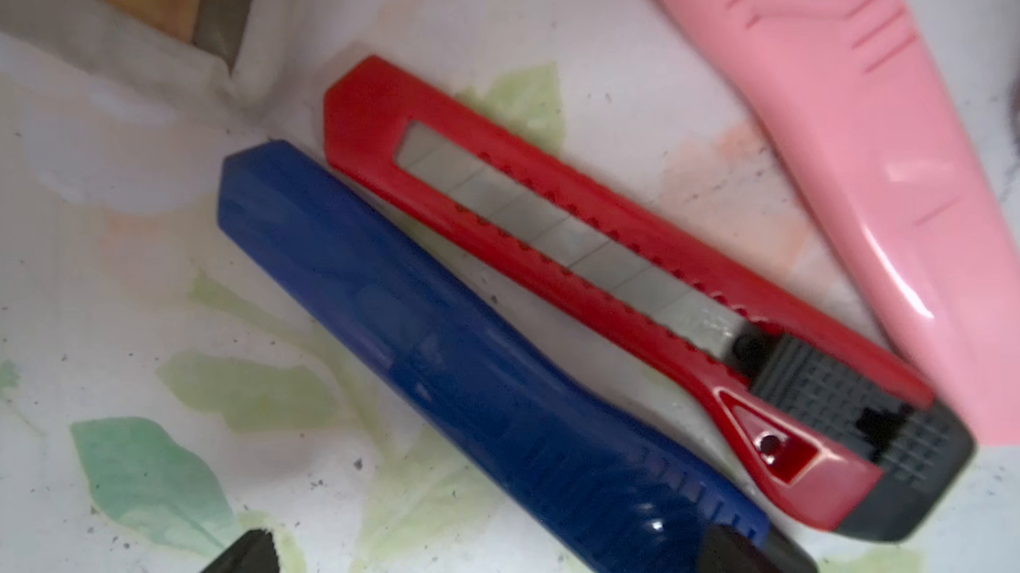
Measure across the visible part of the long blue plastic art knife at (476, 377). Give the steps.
True size: about 12.6 cm
Edges: (223, 175), (698, 555)
Size in pixels = sqrt((698 - 223)^2 + (555 - 175)^2) = 608 px
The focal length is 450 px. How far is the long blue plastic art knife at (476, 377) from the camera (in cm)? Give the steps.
Depth = focal length * true size / size in pixels = 450 * 12.6 / 608 = 9.3 cm
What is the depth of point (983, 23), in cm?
9.2
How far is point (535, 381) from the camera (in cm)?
9.8
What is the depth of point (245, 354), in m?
0.112
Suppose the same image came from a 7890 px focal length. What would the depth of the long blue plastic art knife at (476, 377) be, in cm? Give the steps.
Depth = focal length * true size / size in pixels = 7890 * 12.6 / 608 = 163.5 cm
